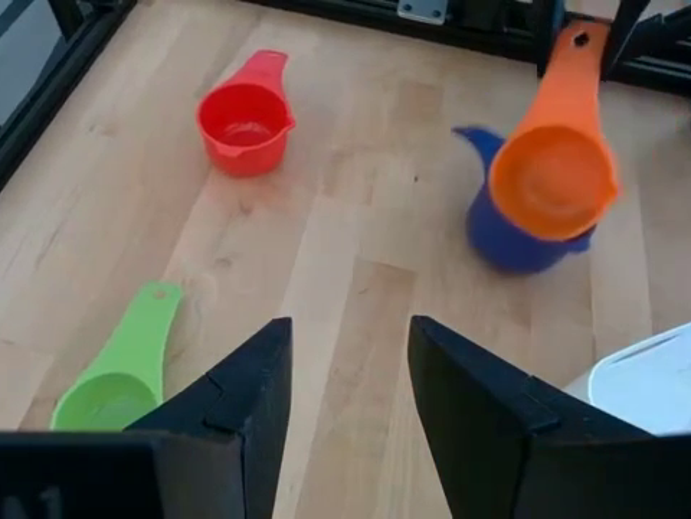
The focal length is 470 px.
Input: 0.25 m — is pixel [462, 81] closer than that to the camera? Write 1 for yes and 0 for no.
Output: 0
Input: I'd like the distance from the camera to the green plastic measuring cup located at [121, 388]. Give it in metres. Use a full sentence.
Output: In this image, the depth of the green plastic measuring cup located at [121, 388] is roughly 0.284 m.
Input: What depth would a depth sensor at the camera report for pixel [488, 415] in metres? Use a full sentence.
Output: The distance between the lens and pixel [488, 415] is 0.070 m.
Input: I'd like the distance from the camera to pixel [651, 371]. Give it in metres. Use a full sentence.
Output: Pixel [651, 371] lies at roughly 0.344 m from the camera.
